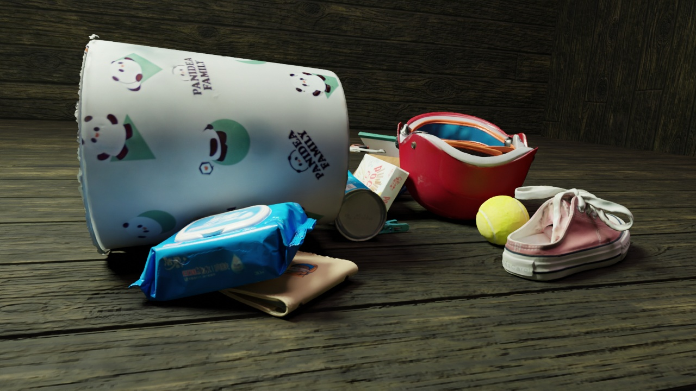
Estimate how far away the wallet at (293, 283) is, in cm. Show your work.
Edge pixels: (220, 290), (358, 268)
True span ~ 13.1 cm
Apparent span = sqrt((358 - 220)**2 + (290 - 268)**2) = 140 px
Focal length ~ 500 px
Depth = focal length * true span / apparent span = 500 * 13.1 / 140 = 46.8 cm
